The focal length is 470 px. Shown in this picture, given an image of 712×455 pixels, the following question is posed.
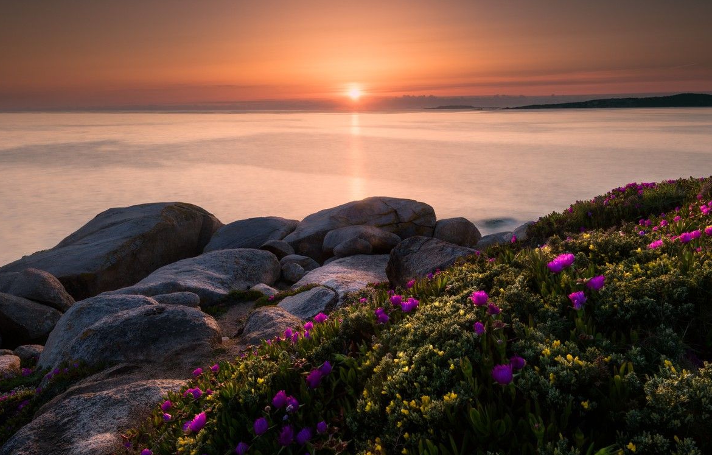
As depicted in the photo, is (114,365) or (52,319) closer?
(114,365)

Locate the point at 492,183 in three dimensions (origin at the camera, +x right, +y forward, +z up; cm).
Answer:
(1936, 6658, 621)

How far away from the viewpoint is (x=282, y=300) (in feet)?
49.0

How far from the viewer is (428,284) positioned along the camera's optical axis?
5.56m

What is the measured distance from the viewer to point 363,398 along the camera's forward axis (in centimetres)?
370

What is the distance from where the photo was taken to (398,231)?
24449mm

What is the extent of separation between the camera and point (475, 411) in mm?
2957

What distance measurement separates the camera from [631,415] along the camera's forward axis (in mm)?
2859

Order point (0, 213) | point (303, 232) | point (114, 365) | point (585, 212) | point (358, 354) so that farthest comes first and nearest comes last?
point (0, 213) > point (303, 232) > point (585, 212) > point (114, 365) > point (358, 354)

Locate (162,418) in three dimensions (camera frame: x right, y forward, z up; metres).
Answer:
(-2.11, 5.15, -2.08)

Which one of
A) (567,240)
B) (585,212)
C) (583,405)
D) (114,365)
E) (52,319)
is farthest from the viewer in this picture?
(52,319)

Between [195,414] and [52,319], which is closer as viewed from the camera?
[195,414]

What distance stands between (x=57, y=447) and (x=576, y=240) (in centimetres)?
666

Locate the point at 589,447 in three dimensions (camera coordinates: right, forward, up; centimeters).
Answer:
(132, 261, -125)

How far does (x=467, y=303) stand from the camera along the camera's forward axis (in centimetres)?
451

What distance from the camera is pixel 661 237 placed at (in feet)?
18.4

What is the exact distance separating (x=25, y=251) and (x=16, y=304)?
1303 inches

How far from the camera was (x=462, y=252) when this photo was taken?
38.8ft

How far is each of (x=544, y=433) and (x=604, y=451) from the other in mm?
407

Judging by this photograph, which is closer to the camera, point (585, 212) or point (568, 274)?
point (568, 274)

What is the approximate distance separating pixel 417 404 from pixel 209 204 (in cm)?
5979

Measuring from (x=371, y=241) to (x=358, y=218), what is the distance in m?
3.29

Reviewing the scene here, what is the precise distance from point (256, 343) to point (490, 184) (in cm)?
6046
